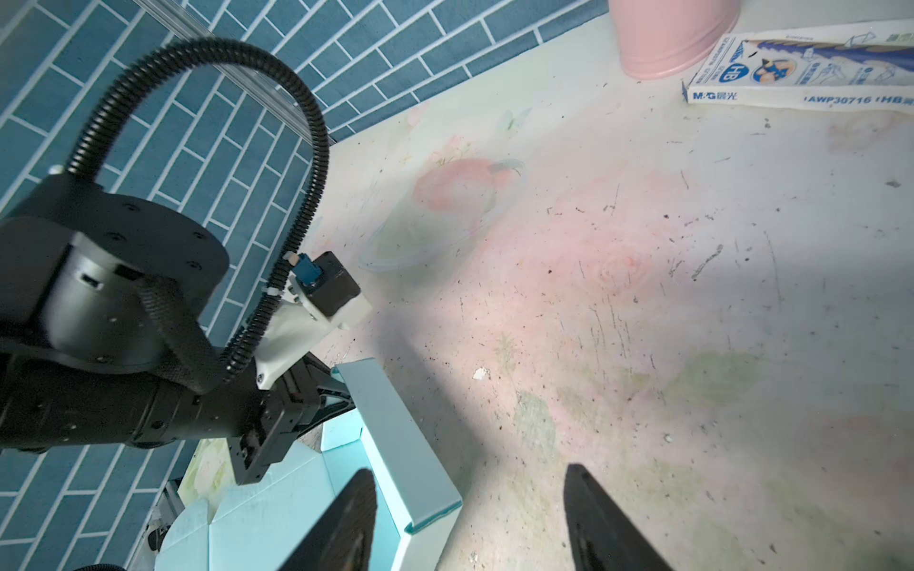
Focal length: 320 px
> If the gripper moved right, as seen from its wrist camera, would that carry it toward the pink cup?
yes
> To drag the pink cup toward the middle of the image, which side of it do you hold, left or right?
left
